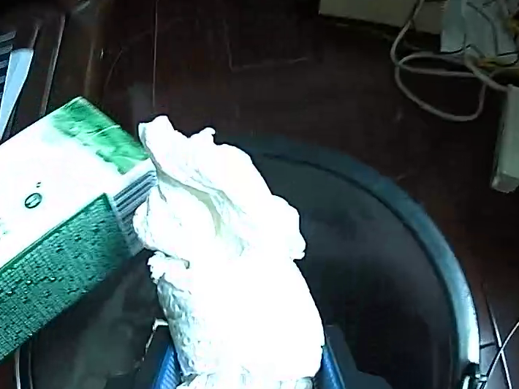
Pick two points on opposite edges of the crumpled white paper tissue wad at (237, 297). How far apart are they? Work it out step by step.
True size ≈ 3.3 cm
Edge pixels: (162, 309), (308, 286)
Apparent size = sqrt((308 - 162)^2 + (309 - 286)^2) = 148 px
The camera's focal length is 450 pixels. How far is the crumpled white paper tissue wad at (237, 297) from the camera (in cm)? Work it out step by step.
Distance from the camera = focal length * true size / apparent size = 450 * 3.3 / 148 = 10.0 cm
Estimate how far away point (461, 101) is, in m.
0.553
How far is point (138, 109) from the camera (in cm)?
61.7
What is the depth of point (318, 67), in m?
0.615
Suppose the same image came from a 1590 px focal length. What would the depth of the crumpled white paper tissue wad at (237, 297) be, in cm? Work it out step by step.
Distance from the camera = focal length * true size / apparent size = 1590 * 3.3 / 148 = 35.5 cm
